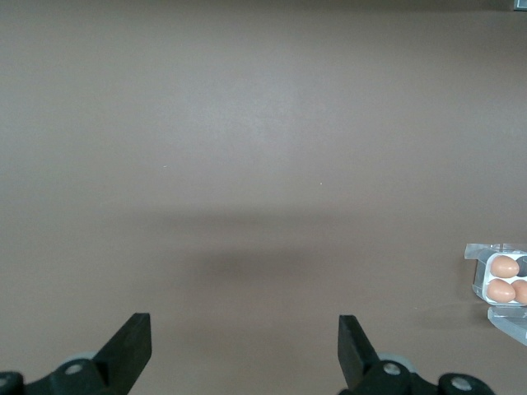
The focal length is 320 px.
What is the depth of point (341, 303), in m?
0.602
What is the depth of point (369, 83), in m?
0.551
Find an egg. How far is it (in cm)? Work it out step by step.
Pixel: (500, 291)
Edges: (501, 280), (501, 302)
Apparent size = 302 - 280 = 22 px
Physical size ≈ 3.9 cm
Depth = focal length · physical size / apparent size = 320 · 3.9 / 22 = 56.7 cm
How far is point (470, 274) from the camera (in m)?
0.609
